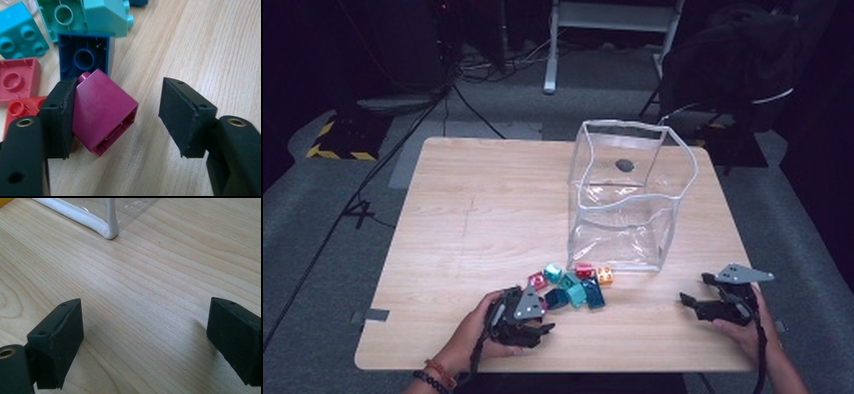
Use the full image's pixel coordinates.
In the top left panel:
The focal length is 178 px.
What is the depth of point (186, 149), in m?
0.079
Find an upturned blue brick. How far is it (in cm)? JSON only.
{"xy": [85, 57], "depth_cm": 11.4}
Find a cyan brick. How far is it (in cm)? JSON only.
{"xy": [14, 35], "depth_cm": 11.5}
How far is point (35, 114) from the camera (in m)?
0.097
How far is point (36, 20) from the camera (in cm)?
15.5
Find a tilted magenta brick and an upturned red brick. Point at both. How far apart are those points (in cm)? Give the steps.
Tilted magenta brick: at (104, 109), depth ≈ 8.7 cm
Upturned red brick: at (11, 82), depth ≈ 12.2 cm
Difference in the image plane ≈ 6.7 cm
Depth difference = 12.2 - 8.7 = 3.5 cm
Total distance = √(difference in the image plane² + depth difference²) = √(6.7² + 3.5²) = 7.6 cm
